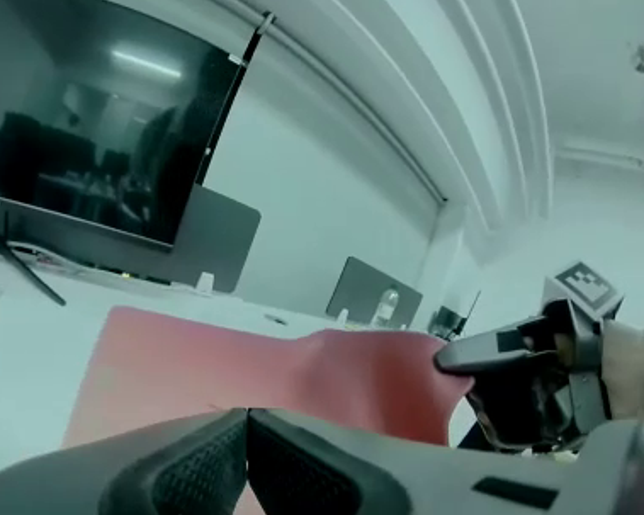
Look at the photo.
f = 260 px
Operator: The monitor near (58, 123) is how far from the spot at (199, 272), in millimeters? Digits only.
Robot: 438
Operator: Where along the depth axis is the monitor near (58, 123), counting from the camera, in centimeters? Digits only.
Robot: 22.4
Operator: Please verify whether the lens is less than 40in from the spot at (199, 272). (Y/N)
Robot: Y
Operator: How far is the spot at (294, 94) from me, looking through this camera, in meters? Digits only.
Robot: 1.001
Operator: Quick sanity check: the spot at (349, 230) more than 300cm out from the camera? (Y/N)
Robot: N
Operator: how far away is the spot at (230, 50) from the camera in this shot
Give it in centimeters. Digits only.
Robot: 78.0
